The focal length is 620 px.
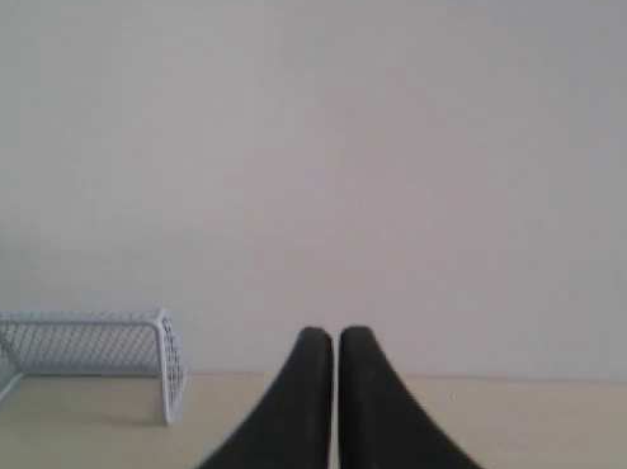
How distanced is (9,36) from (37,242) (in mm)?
215

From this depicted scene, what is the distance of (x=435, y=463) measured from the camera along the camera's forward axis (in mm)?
74

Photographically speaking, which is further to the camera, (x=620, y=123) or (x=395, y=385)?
(x=620, y=123)

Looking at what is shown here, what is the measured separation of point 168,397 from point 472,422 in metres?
0.316

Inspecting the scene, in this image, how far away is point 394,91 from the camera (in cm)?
60.3

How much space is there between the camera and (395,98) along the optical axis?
60.5cm

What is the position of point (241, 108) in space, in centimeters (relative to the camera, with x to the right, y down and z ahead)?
(-7.1, -12.5, 61.9)

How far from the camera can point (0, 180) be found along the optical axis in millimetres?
666

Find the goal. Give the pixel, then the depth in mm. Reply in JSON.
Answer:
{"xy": [71, 360], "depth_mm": 738}

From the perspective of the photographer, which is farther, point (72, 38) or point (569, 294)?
point (569, 294)

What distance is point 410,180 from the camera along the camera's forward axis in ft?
2.091

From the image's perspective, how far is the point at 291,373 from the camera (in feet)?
0.316

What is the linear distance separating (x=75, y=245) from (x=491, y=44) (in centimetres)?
47.8

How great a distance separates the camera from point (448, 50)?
584 mm

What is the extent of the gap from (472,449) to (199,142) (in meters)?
0.408

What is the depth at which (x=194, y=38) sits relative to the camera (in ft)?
1.955

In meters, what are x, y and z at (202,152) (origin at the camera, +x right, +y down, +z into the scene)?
(-0.113, -0.084, 0.639)
